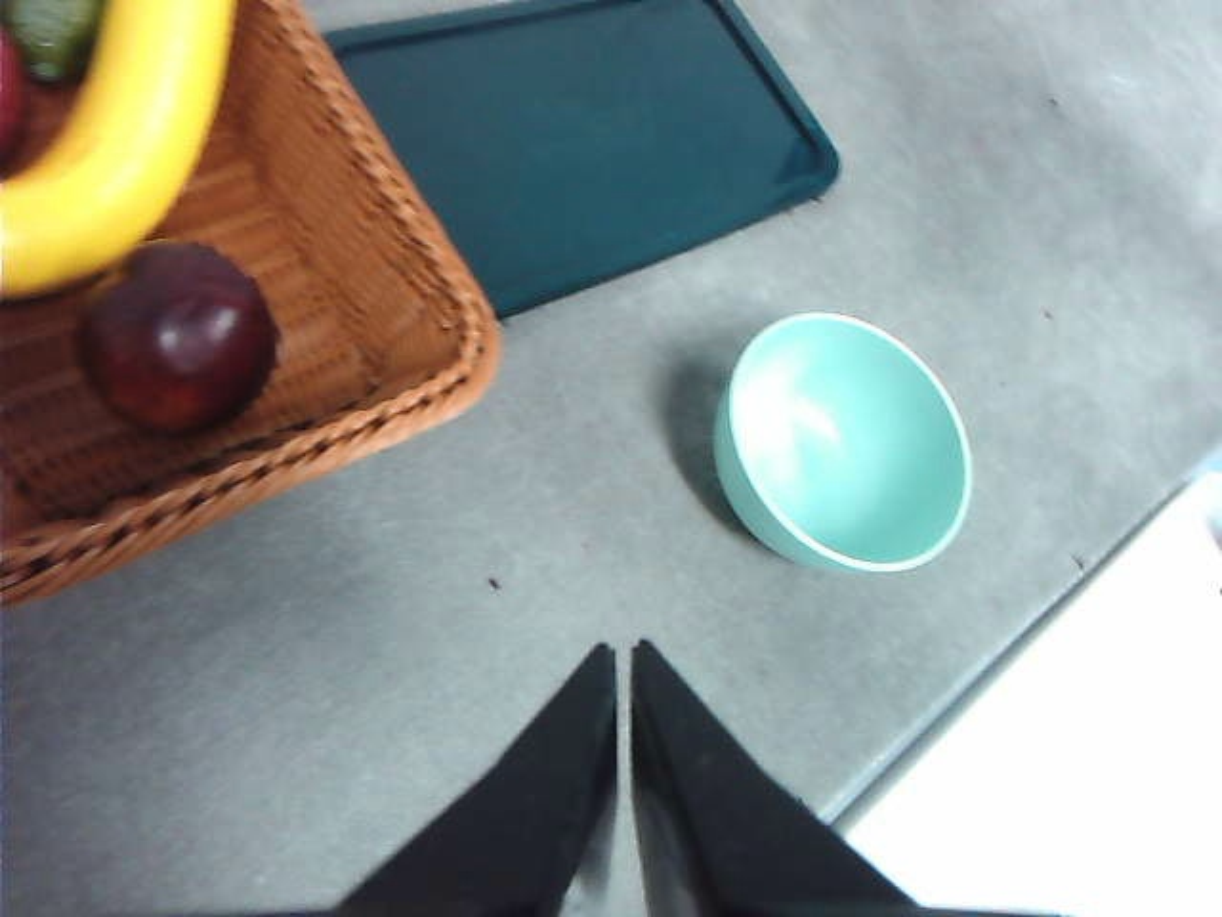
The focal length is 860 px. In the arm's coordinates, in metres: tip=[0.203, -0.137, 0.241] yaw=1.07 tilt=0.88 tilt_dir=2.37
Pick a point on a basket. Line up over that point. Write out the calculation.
Basket: pixel (321, 344)
Where the gripper would land: (440, 817)
Offset right in the picture ~ -0.068 m
Offset up in the picture ~ 0.174 m
Picture right, in the arm's axes = (cos(yaw), sin(yaw)) = (cos(1.07), sin(1.07)) = (0.480, 0.877)
Picture up, in the arm's axes = (-sin(yaw), cos(yaw)) = (-0.877, 0.480)
Move = offset right * picture right + offset up * picture up = -0.068 * (0.480, 0.877) + 0.174 * (-0.877, 0.480) = (-0.185, 0.024) m
Goal = tip + move = (0.203, -0.137) + (-0.185, 0.024) = (0.018, -0.113) m
Length of the move = sqrt((-0.185)**2 + 0.024**2) = 0.187 m
Lined up to begin with (within 0.02 m)? 0.187 >= 0.02, so no
